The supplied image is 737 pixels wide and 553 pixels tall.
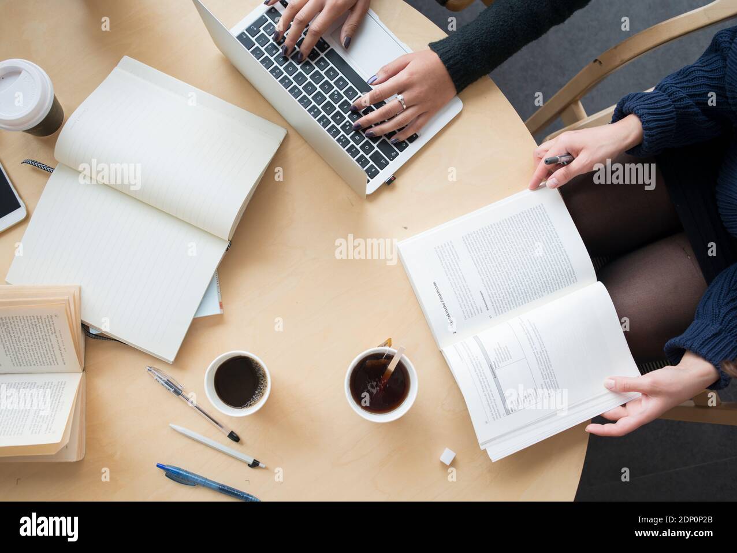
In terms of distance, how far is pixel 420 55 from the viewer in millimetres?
901

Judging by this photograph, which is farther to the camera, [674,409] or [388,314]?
[674,409]

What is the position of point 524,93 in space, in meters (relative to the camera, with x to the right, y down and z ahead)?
(0.52, -0.61, 1.72)

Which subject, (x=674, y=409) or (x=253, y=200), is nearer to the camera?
(x=253, y=200)

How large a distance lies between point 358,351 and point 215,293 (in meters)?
0.26

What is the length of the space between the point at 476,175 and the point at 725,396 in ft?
4.40

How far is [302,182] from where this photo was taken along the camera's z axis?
91 centimetres

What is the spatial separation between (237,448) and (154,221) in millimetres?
410

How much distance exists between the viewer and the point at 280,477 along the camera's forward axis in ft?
2.80

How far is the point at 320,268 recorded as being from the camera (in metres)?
0.89

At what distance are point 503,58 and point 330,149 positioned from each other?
377 millimetres

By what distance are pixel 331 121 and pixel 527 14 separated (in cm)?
40

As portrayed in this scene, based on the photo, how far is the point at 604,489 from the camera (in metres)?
1.61

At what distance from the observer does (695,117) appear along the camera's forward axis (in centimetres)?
88

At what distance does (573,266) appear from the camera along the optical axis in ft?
2.90

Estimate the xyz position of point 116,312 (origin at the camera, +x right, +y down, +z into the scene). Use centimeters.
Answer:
(-42, 6, 85)

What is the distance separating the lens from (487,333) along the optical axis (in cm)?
86

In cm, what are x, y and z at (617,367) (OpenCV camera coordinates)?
(42, 15, 87)

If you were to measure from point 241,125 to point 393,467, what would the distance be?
25.2 inches

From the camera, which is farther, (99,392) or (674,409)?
(674,409)

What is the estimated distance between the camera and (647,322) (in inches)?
38.7
